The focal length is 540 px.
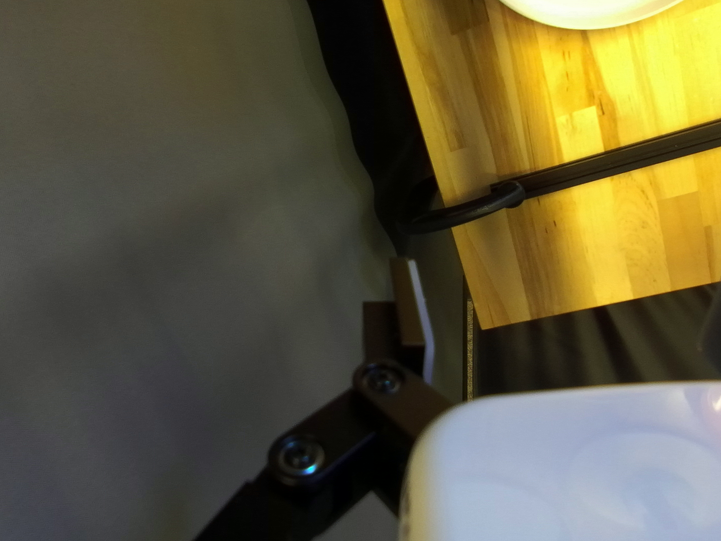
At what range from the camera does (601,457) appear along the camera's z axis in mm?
71

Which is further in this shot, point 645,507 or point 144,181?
point 144,181

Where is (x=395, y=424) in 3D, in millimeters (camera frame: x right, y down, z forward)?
(6, 27, 95)

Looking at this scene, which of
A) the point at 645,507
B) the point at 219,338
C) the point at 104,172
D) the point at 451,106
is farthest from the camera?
the point at 451,106

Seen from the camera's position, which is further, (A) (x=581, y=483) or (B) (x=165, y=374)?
(B) (x=165, y=374)

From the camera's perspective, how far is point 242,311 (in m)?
0.336

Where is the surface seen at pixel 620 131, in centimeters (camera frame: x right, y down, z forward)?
(21.8, -11.7, 45.9)

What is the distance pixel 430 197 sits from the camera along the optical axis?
0.505 metres

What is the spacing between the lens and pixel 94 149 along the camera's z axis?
268 mm

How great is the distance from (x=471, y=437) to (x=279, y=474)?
0.036 m

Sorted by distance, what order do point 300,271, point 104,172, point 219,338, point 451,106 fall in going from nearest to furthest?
point 104,172 → point 219,338 → point 300,271 → point 451,106

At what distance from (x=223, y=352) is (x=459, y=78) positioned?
301mm

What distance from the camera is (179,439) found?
0.903 ft

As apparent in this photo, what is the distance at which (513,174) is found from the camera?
0.482 metres

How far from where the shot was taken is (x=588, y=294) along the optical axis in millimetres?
527

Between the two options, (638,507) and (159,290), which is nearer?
(638,507)

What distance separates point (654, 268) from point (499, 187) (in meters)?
0.171

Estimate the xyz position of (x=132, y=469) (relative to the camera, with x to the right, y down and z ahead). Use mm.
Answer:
(-107, 94, 249)

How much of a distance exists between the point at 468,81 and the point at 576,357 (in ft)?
0.880

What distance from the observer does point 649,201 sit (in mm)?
486

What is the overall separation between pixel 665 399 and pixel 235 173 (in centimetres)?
31.7

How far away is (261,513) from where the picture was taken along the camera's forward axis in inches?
3.41
